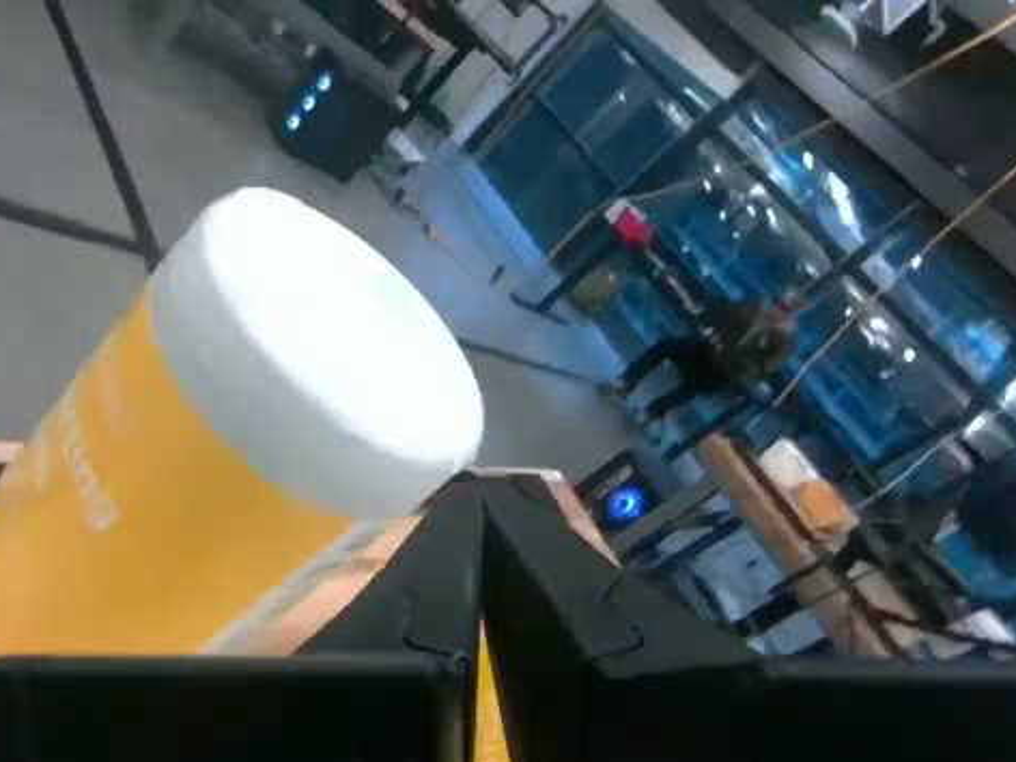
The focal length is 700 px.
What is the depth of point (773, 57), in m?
3.959
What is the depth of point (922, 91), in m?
3.552
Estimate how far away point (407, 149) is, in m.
4.220
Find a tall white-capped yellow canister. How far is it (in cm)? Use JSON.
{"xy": [237, 485], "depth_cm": 18.0}
